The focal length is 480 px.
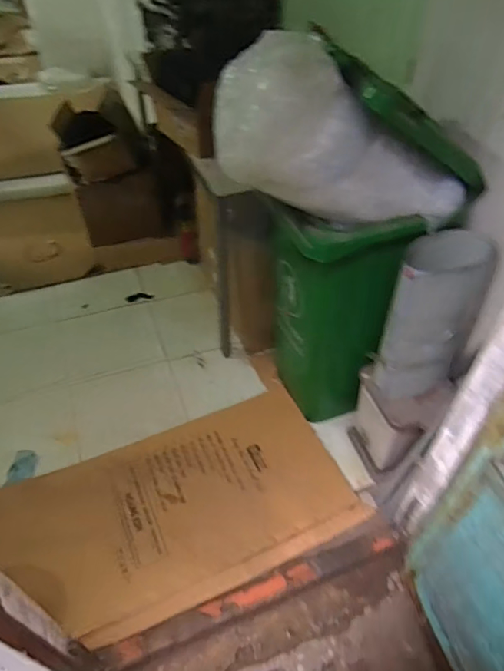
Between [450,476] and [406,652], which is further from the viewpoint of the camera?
[406,652]

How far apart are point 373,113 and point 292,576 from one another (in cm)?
117.7

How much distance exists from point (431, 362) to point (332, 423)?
486 mm

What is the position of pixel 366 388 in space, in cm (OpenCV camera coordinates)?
(35.2, 16.6, 144.8)

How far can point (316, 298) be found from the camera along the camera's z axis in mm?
1349

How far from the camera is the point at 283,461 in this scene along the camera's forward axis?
1601mm

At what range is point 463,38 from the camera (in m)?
1.20

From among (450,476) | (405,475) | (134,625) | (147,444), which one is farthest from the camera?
(147,444)

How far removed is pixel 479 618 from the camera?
3.181 feet

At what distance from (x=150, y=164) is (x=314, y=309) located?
148.4 cm

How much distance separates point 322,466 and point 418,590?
47.5 centimetres

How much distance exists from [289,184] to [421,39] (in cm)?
68.0

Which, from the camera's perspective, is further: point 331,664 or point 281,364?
point 281,364

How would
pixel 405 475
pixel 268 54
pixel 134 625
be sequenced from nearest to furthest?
pixel 268 54 < pixel 134 625 < pixel 405 475

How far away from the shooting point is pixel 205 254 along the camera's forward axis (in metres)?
2.29

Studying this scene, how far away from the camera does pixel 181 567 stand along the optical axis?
53.60 inches

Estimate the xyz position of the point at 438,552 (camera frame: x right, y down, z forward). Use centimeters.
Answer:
(44.3, 51.7, 109.6)

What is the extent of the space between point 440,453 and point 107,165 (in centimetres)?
192.1

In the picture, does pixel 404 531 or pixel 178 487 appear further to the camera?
pixel 178 487

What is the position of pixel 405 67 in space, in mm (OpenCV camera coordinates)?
(447, -777, 1406)

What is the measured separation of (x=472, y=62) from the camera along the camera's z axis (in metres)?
1.19

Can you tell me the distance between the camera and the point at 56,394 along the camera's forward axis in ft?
5.92

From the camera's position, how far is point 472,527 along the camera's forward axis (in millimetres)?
956
